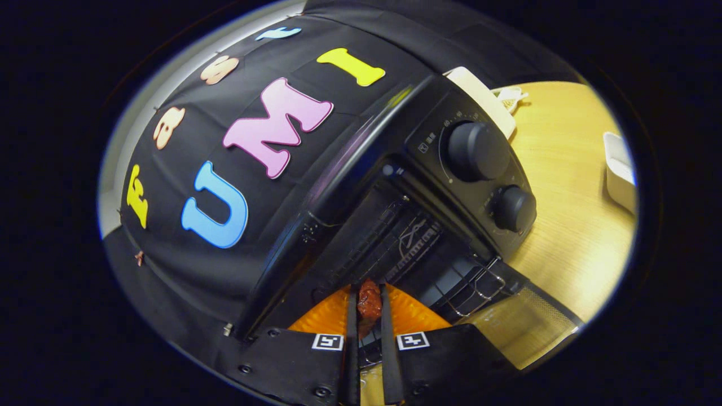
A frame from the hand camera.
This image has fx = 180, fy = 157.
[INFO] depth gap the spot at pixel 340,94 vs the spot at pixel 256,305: 46.2 centimeters
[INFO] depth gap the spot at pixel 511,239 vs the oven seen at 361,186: 3.4 centimeters
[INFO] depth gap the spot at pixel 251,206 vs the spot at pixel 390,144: 50.0 centimeters
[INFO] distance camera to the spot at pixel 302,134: 56.9 centimeters
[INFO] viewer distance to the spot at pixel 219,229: 54.6 centimeters
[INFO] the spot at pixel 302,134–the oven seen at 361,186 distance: 61.1 centimeters
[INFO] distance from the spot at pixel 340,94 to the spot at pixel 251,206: 57.4 centimeters
